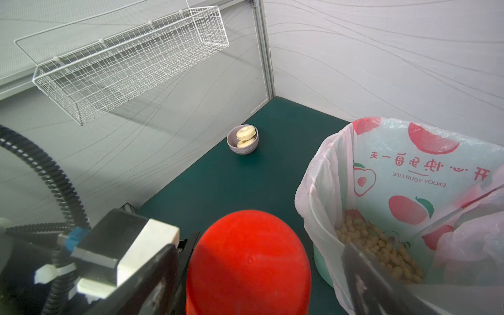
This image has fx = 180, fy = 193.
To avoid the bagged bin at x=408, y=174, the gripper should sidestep left.
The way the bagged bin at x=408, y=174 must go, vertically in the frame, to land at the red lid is down.
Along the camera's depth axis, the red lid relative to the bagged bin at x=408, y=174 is closer.
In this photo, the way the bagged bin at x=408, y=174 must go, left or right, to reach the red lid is left.
